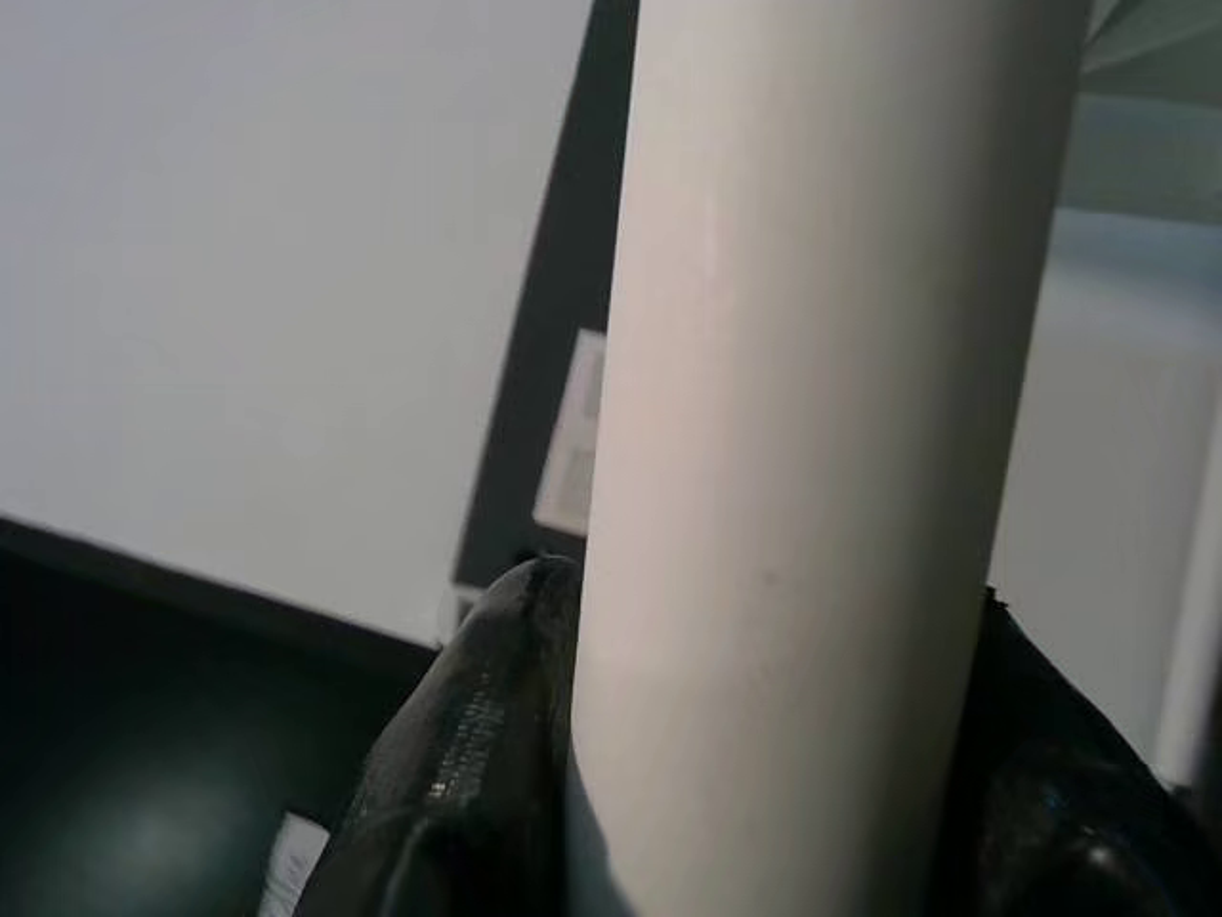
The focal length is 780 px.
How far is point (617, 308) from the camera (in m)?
0.065
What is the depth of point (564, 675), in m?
0.071
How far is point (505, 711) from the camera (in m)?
0.063
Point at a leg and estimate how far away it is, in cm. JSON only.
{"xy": [823, 438], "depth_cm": 5.7}
